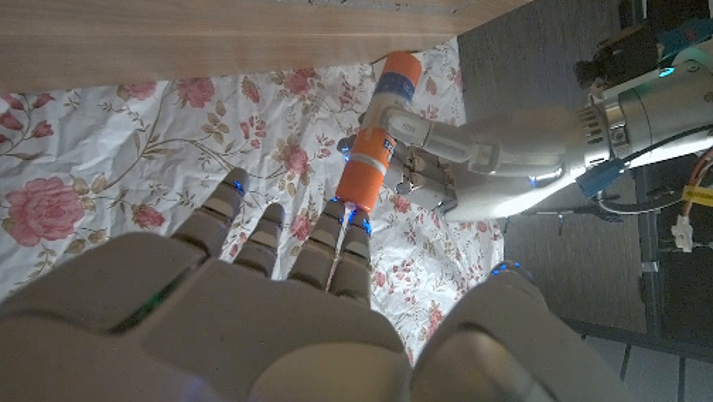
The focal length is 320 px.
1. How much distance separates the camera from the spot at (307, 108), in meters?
Around 0.663 meters
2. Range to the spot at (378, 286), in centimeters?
Around 76.1 centimeters
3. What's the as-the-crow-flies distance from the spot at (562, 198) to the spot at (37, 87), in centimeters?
Around 208.2 centimeters
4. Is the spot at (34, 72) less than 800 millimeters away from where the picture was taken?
Yes
